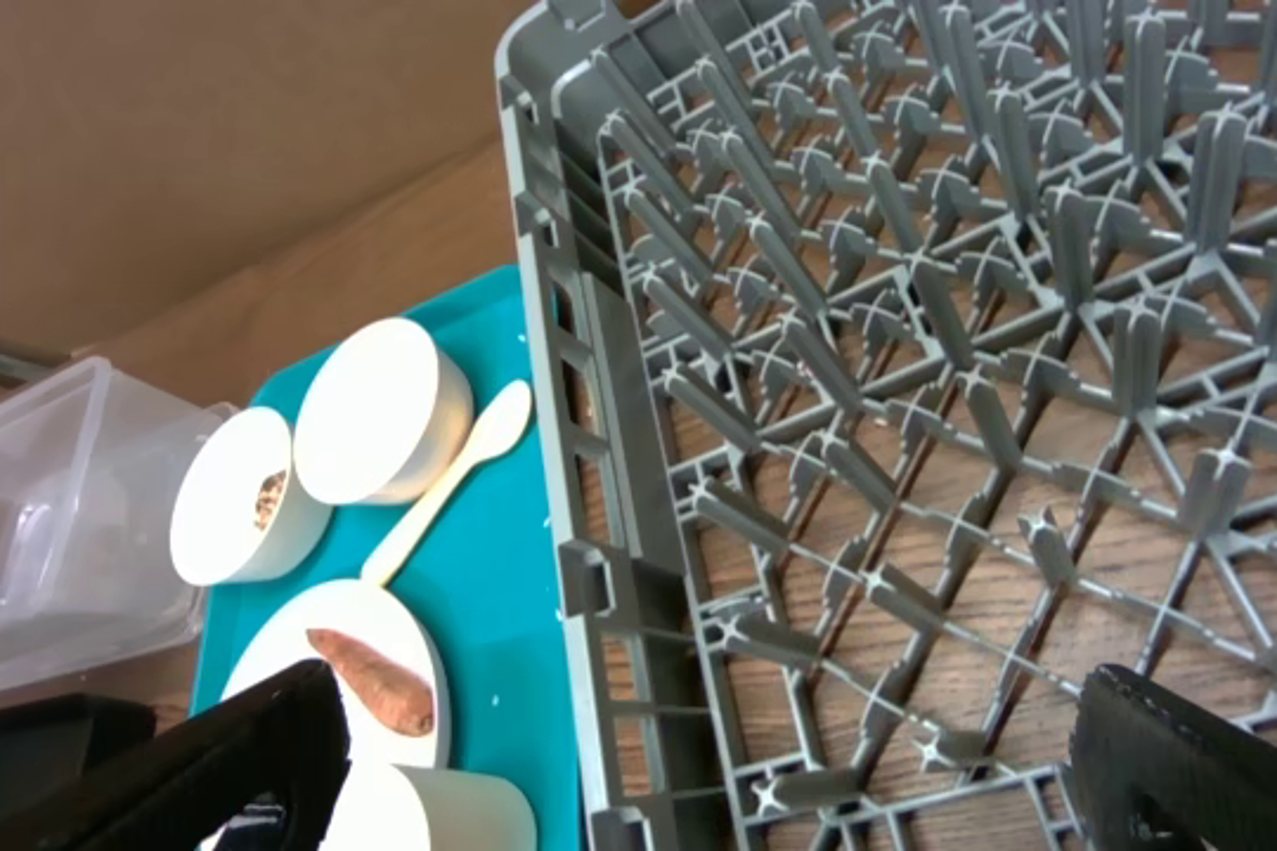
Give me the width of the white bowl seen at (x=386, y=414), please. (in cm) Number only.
11.6

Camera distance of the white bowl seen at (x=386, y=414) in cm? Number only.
45.9

